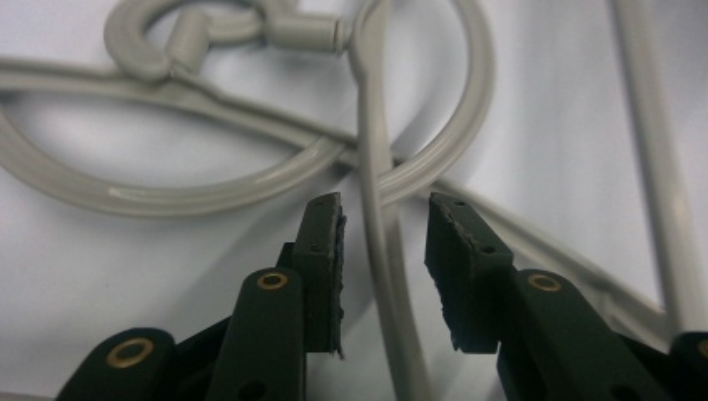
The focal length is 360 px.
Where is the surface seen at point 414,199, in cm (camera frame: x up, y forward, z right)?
(0.0, 11.7, 2.0)

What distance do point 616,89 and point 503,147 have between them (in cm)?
6.8

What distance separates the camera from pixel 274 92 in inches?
5.49

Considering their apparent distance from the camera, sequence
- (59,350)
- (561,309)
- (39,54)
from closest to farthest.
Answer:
(561,309) → (59,350) → (39,54)

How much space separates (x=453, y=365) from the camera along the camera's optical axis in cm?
11.9

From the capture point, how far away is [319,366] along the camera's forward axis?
114 millimetres

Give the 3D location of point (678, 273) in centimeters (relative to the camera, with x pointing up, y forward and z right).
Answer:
(-2.3, 11.2, 10.2)

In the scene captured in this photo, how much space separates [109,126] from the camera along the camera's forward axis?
12.6cm

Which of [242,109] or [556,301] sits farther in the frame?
[242,109]

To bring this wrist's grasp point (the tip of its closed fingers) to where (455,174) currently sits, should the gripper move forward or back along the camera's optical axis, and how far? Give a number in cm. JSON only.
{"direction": "forward", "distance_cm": 2.7}

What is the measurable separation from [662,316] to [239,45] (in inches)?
6.68

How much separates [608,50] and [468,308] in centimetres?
16.6

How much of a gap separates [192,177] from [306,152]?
0.041m

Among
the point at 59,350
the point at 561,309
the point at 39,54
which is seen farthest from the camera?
the point at 39,54

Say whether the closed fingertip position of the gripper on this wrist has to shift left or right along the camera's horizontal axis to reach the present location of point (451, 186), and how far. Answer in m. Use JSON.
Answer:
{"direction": "right", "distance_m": 0.023}

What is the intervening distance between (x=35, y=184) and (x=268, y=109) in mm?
73

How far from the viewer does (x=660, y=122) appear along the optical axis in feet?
0.517

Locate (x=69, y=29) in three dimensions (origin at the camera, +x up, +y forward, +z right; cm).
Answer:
(6.5, 13.6, -10.8)

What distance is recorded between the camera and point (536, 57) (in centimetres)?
16.2

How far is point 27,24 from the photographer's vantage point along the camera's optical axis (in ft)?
0.443

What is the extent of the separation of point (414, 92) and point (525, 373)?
0.114 metres

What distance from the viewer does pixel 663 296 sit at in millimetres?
110

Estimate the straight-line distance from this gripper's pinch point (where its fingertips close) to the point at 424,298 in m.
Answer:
0.028

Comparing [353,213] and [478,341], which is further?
[353,213]

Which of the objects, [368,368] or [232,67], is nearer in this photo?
[368,368]

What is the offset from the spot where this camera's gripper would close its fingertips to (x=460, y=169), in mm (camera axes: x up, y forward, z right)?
(18, 28, 31)

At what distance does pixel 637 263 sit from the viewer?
139 mm
